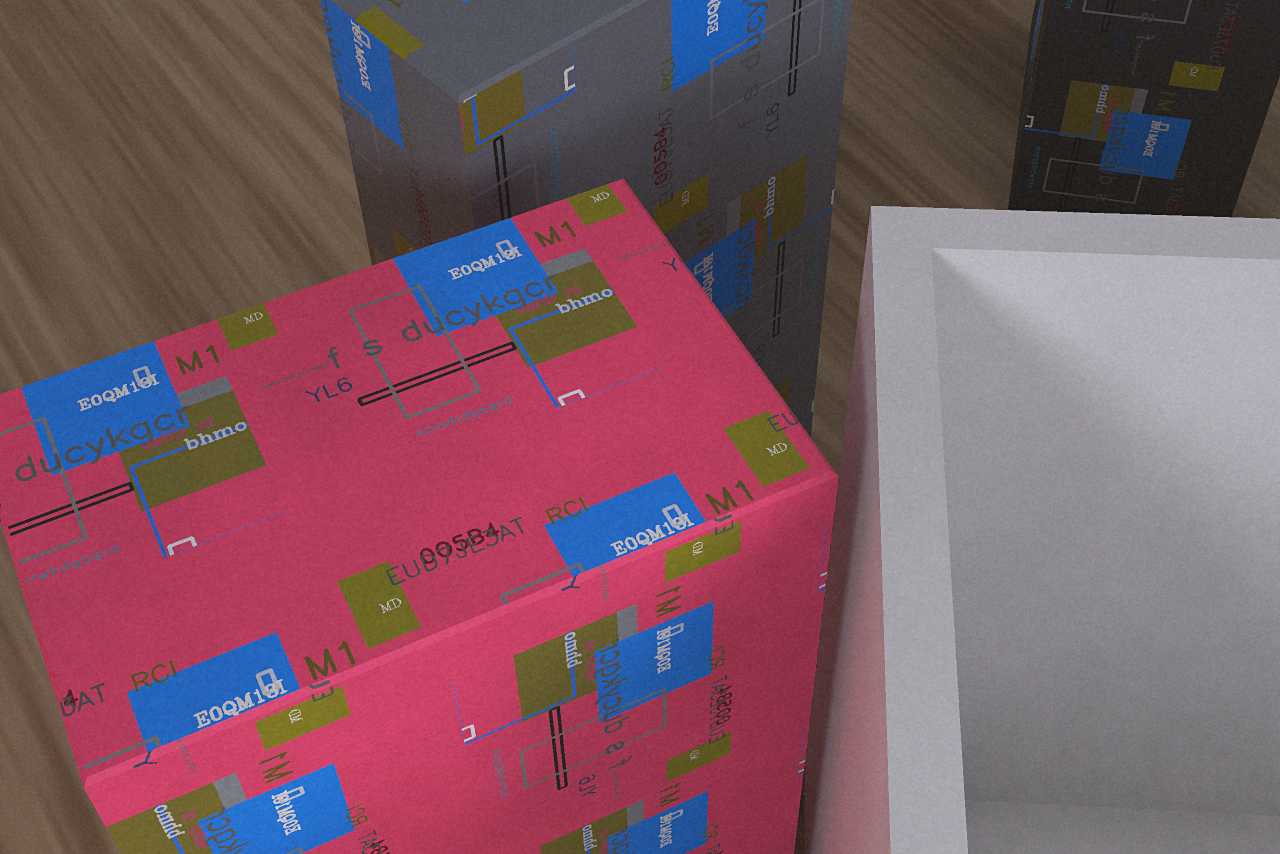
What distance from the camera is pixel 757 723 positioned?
0.273 metres

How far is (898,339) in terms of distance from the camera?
23.6 centimetres

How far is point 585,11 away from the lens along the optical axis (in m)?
0.286

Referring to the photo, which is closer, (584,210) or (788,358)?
(584,210)

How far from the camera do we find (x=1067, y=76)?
0.453m

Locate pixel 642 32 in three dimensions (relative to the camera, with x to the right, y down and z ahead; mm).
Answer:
(0, -67, 293)

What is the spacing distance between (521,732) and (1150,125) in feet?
0.964

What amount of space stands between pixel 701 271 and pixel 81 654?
0.560 ft

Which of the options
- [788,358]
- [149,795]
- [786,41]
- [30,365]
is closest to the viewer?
[149,795]

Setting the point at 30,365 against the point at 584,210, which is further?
the point at 30,365

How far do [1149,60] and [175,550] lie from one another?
31.2 centimetres

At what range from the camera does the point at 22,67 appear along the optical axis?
545mm

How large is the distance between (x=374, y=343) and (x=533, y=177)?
2.43 inches

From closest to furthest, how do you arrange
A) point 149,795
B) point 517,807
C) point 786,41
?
point 149,795, point 517,807, point 786,41

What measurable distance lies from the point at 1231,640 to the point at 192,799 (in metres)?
0.197

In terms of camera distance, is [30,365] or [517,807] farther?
[30,365]

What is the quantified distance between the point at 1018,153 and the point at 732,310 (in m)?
0.152

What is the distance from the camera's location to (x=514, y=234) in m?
0.260

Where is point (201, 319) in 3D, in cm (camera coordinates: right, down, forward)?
(-12.1, -3.0, 47.4)

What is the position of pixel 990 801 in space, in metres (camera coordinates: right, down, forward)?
(0.076, 0.082, 0.374)

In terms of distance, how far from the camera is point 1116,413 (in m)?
0.272

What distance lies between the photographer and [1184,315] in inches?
10.00

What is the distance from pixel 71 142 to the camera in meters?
0.522
